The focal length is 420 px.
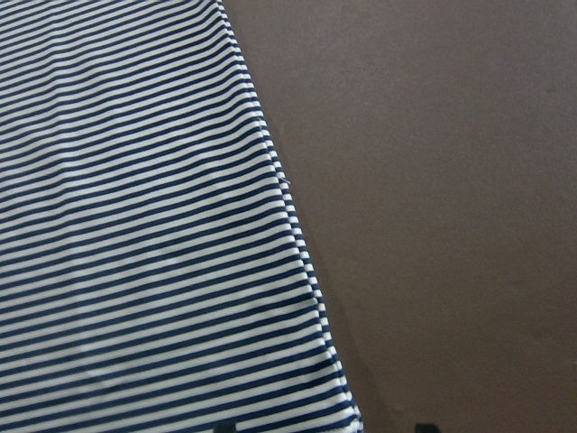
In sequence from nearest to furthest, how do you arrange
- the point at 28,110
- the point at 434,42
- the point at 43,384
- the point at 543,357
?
the point at 543,357 → the point at 43,384 → the point at 434,42 → the point at 28,110

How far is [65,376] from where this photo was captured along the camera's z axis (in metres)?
0.20

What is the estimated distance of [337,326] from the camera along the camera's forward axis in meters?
0.19

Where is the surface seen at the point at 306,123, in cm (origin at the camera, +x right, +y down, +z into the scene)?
(0.9, -4.9, 22.2)

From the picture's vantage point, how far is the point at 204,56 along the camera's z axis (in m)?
0.24

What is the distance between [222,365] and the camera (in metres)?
0.19

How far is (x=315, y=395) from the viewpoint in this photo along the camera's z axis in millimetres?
180

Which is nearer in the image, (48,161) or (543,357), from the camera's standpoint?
(543,357)

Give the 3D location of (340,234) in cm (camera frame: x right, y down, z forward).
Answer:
(2.5, 1.0, 20.3)

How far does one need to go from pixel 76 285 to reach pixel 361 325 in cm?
14.5

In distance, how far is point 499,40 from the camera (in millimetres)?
218

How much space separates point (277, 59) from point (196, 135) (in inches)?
2.47

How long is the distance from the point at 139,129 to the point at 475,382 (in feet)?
0.69

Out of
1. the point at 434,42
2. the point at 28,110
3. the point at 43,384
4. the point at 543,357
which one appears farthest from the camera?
the point at 28,110

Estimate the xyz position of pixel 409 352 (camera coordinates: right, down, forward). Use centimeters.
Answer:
(5.3, 6.1, 18.4)

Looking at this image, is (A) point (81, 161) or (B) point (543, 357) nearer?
(B) point (543, 357)

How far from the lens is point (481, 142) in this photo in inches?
8.08

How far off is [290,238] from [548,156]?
5.08 inches

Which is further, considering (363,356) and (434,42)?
(434,42)

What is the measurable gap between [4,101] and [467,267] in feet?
0.92

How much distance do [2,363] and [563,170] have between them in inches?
11.39

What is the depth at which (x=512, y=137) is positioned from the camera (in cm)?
20.3

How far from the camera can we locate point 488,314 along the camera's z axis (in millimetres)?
184
